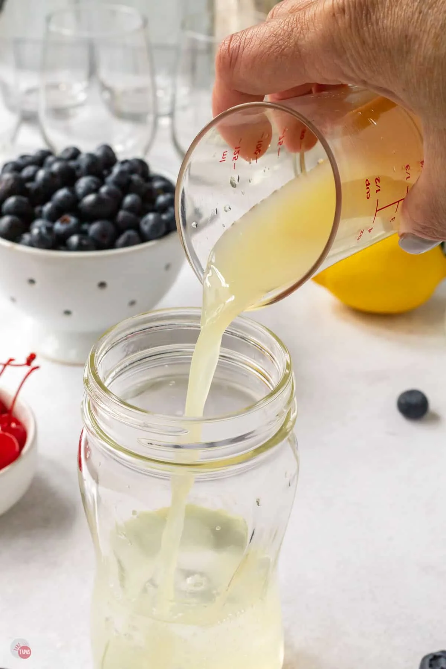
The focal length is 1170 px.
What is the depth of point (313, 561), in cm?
49.2
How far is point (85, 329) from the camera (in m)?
0.611
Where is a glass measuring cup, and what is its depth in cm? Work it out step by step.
Pixel: (296, 149)
Endpoints: (176, 197), (420, 147)
Span in the image = √((420 − 176)² + (197 − 147)²) = 249 px
Physical span ≈ 9.1 cm
Depth = focal length × physical span / span in the image = 1170 × 9.1 / 249 = 42.8 cm
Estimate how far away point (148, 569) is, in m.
0.429
